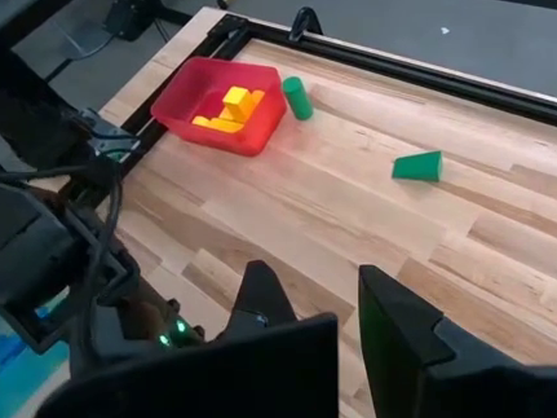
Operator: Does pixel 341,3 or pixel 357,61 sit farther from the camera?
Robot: pixel 341,3
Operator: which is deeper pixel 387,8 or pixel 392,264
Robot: pixel 387,8
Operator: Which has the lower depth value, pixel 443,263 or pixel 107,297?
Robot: pixel 107,297
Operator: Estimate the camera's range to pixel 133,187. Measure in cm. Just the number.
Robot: 70.0
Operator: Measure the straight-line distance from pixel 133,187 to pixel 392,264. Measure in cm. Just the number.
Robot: 43.7
